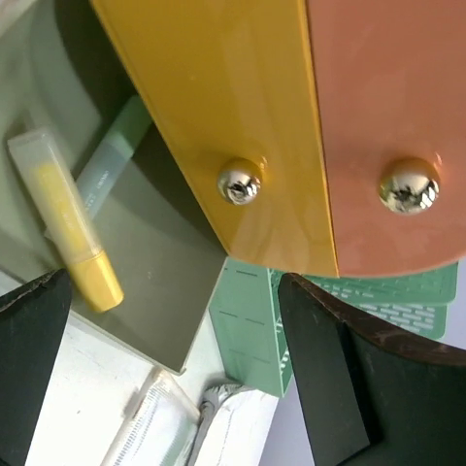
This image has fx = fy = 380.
**Question:** what's the forward distance to the yellow highlighter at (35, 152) from the fingertips along the gripper's pointing direction
[cm] Digits only.
**Answer:** 7.1

**Question:** Is the yellow highlighter sitting left or right of the fingertips?
**Answer:** left

